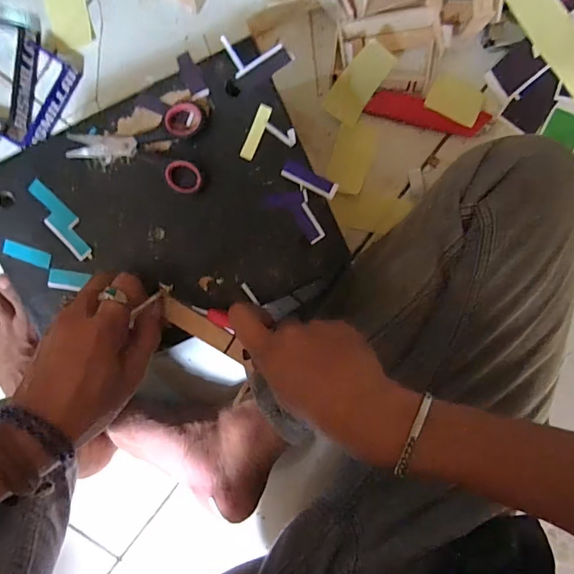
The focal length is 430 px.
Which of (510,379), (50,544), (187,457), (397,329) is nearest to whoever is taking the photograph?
(50,544)

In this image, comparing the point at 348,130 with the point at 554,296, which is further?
the point at 348,130

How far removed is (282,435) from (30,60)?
19.28 inches

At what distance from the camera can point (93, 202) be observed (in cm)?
38.4

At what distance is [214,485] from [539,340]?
35.1cm

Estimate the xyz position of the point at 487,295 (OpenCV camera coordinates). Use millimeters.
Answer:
(175, 8, 364)

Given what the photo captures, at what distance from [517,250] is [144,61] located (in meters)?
0.441

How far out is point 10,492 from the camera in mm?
283

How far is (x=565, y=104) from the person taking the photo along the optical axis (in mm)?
450

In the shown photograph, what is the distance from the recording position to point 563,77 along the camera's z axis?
17.40 inches

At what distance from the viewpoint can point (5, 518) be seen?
0.929 ft

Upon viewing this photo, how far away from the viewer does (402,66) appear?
18.23 inches

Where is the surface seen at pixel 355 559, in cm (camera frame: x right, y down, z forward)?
(5.5, 21.9, 34.0)

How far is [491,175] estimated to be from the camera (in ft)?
1.182

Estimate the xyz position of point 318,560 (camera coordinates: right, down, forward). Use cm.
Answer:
(2.6, 22.5, 35.1)

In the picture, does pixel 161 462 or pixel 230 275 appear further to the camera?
pixel 161 462

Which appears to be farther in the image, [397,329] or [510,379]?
[397,329]

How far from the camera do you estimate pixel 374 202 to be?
0.490m

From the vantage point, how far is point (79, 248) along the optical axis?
38.7cm

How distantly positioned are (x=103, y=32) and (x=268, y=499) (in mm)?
571

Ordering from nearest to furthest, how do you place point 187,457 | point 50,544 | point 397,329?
point 50,544
point 397,329
point 187,457

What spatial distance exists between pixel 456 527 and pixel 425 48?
0.465 metres

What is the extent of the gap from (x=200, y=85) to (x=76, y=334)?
218 millimetres
